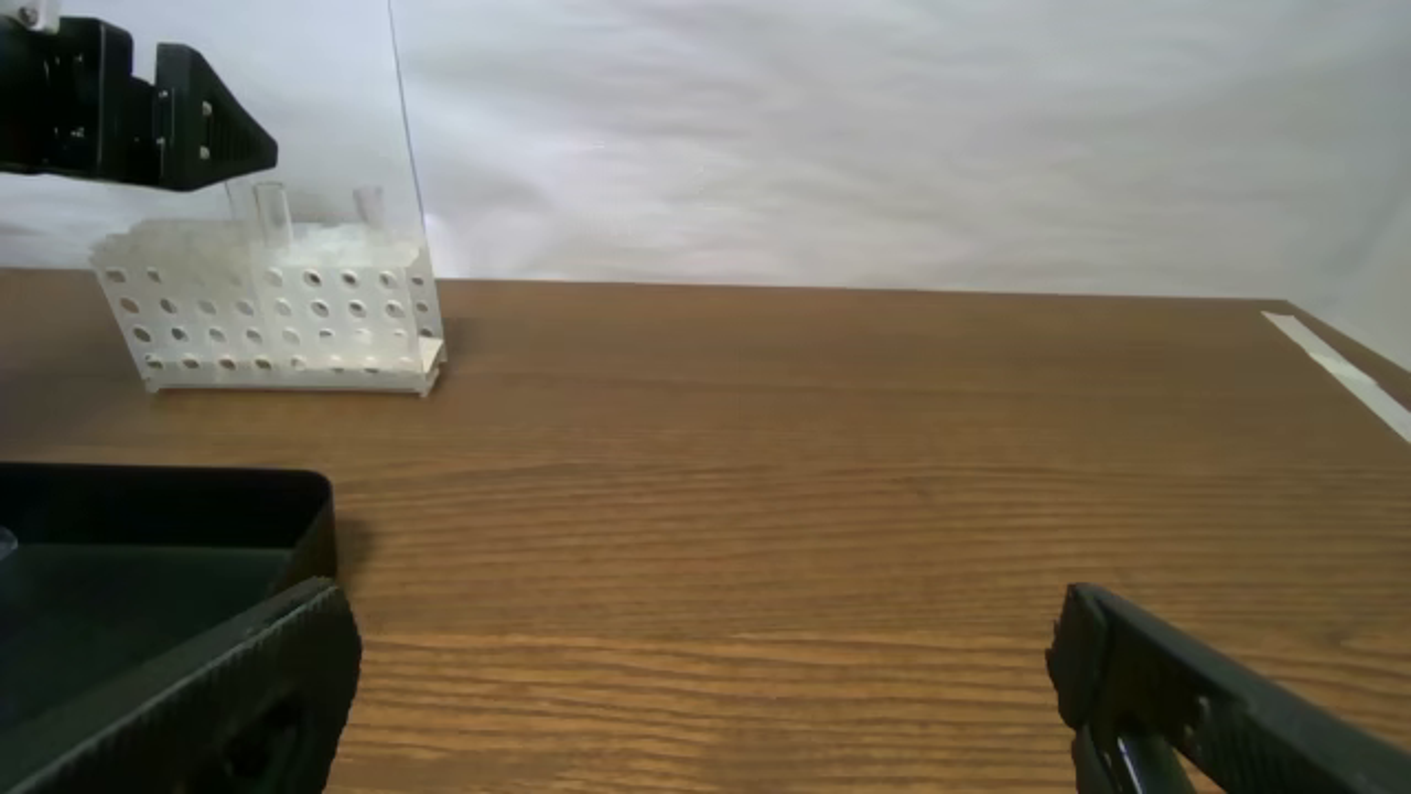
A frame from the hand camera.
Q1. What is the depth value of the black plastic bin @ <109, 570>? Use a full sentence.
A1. The black plastic bin @ <109, 570> appears at a camera distance of 0.321 meters.

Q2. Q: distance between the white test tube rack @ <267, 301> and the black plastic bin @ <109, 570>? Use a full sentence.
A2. The 3D distance between the white test tube rack @ <267, 301> and the black plastic bin @ <109, 570> comes to 0.175 meters.

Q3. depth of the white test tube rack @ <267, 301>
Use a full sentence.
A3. In camera coordinates, the white test tube rack @ <267, 301> has a depth of 0.431 meters.

